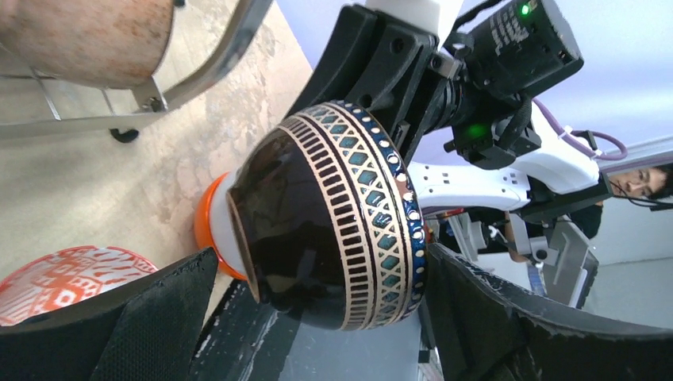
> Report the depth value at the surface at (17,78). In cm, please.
24.5
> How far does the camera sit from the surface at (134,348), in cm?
8.6
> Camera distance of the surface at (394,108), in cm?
19.4
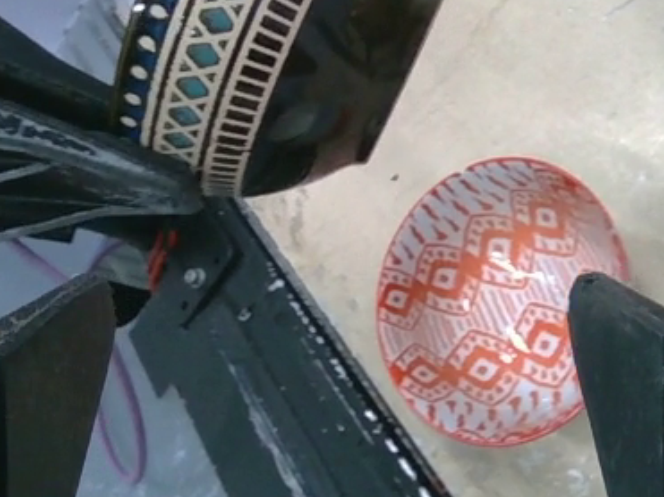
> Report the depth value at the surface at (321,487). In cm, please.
42.5
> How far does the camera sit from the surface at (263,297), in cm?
49.0
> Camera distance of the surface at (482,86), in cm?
41.1
